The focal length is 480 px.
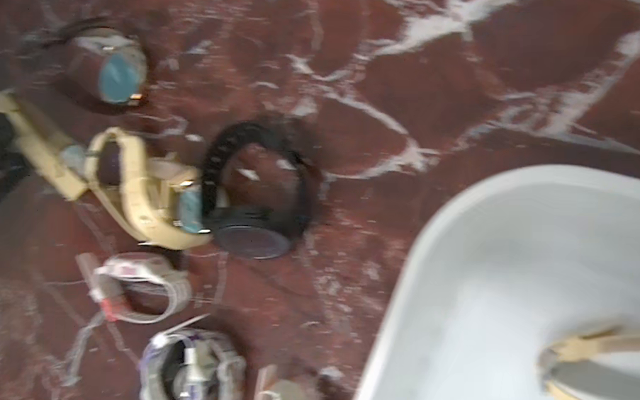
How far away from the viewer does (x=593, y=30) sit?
0.237 m

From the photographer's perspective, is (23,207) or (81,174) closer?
(81,174)

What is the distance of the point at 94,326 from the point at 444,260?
25.1 cm

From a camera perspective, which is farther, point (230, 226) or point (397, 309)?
point (230, 226)

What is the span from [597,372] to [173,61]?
30.4cm

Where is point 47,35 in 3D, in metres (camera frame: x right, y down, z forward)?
(-0.219, -0.119, 0.402)

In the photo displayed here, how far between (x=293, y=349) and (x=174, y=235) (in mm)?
87

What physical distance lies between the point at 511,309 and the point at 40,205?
34.1 cm

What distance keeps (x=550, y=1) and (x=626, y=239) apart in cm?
12.0

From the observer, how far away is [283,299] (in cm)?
27.0

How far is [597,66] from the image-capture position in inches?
9.16

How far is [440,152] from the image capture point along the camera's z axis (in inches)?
9.95

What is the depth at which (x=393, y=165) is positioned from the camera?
0.261 meters

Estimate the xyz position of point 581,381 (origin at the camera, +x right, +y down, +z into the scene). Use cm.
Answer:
(11.4, 7.4, 20.0)

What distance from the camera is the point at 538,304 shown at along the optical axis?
0.214m

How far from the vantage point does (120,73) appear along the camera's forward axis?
1.127 ft

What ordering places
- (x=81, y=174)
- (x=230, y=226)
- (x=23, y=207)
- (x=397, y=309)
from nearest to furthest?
1. (x=397, y=309)
2. (x=230, y=226)
3. (x=81, y=174)
4. (x=23, y=207)

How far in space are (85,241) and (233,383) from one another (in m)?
0.162

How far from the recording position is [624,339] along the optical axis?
0.189m

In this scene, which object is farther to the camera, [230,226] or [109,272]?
[109,272]

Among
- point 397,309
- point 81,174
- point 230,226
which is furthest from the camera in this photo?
point 81,174

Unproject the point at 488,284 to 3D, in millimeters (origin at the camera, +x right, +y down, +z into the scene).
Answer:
(80, 39, 224)

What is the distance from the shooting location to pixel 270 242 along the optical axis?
25.4cm
